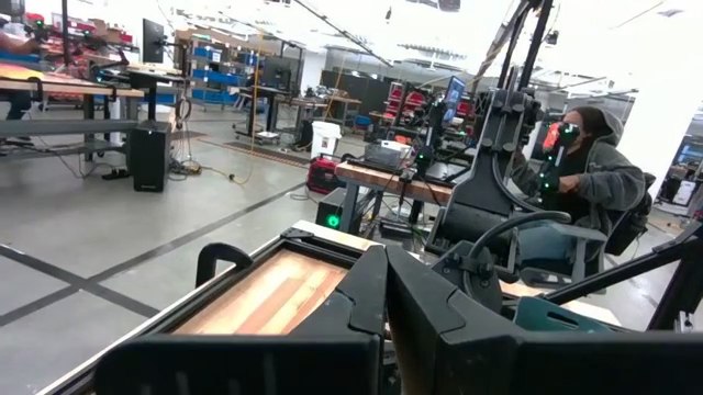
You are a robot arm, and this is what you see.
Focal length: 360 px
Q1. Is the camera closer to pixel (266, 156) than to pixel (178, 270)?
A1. No

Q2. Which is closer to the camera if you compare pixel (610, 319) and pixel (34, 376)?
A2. Pixel (610, 319)

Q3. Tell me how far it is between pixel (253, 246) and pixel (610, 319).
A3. 2.31 m

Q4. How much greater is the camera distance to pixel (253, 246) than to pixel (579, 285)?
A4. 2.01 m

